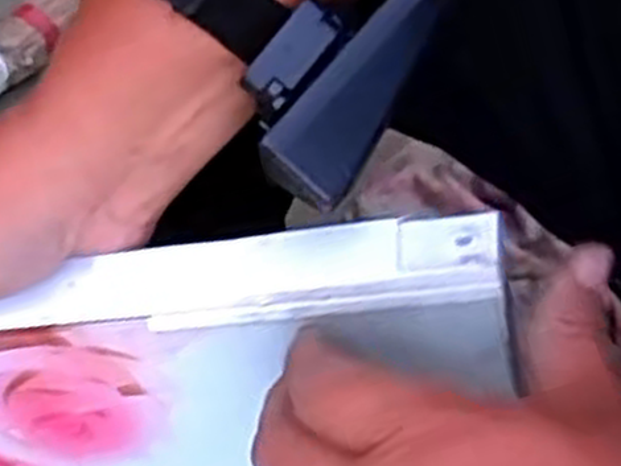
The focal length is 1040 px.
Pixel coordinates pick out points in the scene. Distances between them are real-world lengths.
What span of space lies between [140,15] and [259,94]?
0.045 metres

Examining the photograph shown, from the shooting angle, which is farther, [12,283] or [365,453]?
[12,283]

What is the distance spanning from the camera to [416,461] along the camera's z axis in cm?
28.8

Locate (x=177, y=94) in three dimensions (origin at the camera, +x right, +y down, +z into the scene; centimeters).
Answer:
(-4.3, -4.5, 34.1)

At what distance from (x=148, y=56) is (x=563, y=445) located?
0.171 meters

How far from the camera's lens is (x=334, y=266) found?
34.2cm

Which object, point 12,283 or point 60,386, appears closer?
point 12,283

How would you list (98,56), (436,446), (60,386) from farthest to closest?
(60,386) → (98,56) → (436,446)

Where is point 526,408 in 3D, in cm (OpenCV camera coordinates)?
(5.9, 4.9, 29.4)

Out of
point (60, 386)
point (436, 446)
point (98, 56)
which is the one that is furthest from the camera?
point (60, 386)

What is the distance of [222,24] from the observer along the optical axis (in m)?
0.338

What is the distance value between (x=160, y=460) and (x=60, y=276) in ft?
0.379

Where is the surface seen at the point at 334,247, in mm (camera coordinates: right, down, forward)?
(7, 5, 345)

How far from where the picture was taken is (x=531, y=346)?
1.076 ft

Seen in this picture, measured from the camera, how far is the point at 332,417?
1.001 ft

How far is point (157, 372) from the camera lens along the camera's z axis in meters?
0.386

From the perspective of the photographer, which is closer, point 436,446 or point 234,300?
point 436,446

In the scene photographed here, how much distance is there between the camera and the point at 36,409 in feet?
1.356

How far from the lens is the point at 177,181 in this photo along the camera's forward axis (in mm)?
364

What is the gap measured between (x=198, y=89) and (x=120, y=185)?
4.1cm

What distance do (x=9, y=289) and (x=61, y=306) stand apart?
19 mm

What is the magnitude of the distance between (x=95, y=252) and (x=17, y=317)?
0.037 meters

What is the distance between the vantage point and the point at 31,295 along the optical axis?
36.2cm
